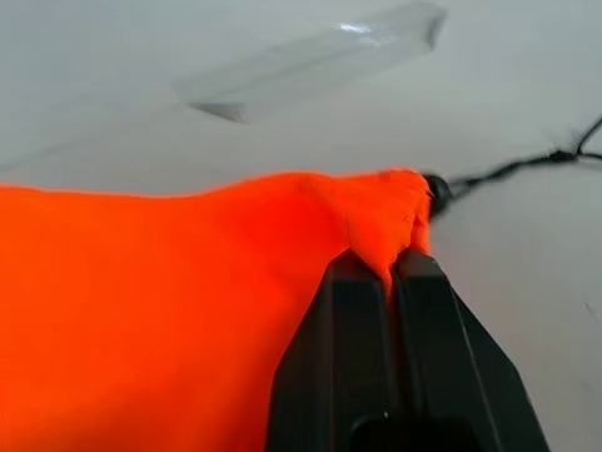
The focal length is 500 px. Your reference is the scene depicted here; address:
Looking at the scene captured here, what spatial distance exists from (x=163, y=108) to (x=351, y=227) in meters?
0.175

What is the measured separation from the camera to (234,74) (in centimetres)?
25.8

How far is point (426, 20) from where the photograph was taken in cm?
28.9

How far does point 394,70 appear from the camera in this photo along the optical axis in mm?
251

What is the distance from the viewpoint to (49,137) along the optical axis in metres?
0.228

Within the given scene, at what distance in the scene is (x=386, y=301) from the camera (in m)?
0.071

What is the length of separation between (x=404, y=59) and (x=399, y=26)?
0.039 meters

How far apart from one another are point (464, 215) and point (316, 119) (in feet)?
0.286

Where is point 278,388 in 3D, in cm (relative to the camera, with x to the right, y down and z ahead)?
(-0.3, 2.1, 6.4)

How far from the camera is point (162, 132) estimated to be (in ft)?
0.739

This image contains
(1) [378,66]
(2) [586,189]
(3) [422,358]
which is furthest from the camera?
(1) [378,66]

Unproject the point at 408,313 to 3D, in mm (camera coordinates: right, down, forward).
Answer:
(15, 12, 68)

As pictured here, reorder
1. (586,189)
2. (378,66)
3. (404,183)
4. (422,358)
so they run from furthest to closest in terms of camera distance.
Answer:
(378,66) > (586,189) > (404,183) > (422,358)

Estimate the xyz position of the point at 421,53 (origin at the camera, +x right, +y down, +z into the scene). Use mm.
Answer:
(65, -94, 263)

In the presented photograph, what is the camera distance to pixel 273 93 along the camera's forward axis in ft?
0.795

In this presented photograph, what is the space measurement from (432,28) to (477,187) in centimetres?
14.5

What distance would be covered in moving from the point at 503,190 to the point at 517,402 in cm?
13.0

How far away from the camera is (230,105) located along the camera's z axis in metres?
0.237

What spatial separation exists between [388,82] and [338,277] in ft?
0.626

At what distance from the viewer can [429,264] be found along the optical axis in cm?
7.8

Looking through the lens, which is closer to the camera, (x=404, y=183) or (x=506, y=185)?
(x=404, y=183)

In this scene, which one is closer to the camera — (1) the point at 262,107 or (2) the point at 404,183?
(2) the point at 404,183
